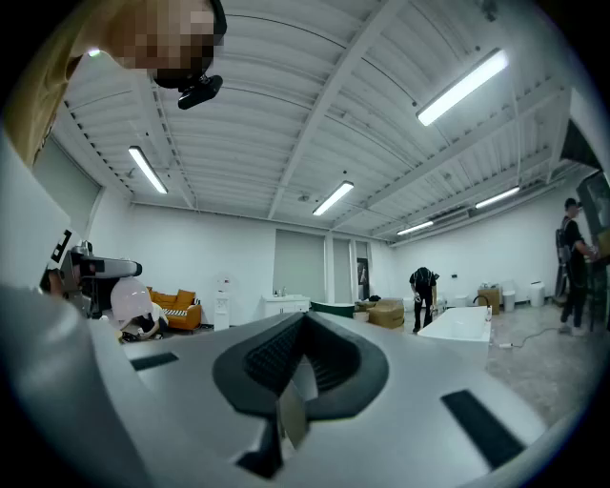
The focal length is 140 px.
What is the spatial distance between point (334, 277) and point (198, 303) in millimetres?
3476

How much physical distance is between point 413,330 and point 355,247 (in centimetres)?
277.8

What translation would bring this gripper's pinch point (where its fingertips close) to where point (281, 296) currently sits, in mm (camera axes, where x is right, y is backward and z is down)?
(-466, -3035, 1213)

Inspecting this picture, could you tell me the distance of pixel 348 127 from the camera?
1375mm

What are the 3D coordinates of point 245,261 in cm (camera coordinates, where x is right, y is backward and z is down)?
(-131.4, -318.0, 46.9)

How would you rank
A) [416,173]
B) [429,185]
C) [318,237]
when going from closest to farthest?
[416,173] → [429,185] → [318,237]

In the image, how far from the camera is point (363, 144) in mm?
1587

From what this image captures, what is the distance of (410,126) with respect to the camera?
1.197 m

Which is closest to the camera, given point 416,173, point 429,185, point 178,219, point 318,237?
point 416,173

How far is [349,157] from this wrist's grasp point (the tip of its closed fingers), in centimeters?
222.8

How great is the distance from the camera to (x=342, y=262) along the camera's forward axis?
4279 mm

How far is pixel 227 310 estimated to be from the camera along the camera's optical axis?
2536 millimetres

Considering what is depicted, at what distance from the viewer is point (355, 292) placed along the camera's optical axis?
403.7 centimetres

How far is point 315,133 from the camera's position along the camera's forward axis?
1.493 m

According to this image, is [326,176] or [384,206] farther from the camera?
[384,206]

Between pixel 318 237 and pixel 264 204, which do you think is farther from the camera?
pixel 318 237

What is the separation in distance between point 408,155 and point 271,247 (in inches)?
128.38

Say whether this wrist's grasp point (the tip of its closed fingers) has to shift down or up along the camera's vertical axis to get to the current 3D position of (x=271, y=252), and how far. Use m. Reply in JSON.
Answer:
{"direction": "down", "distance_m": 0.209}

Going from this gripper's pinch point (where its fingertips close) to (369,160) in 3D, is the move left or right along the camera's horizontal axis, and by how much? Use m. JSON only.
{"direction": "right", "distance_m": 0.984}

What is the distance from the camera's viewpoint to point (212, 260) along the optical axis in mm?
2929

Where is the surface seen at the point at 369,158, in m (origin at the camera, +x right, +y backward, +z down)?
(0.964, -1.803, -1.192)

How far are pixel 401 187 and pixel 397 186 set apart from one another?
8.3cm

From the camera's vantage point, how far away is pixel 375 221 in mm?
3845

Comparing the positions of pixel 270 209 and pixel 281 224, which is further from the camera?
pixel 281 224

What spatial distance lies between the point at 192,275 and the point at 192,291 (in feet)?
1.103

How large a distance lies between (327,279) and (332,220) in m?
1.635

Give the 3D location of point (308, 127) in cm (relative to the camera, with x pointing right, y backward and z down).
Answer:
(6.0, -123.1, -115.1)
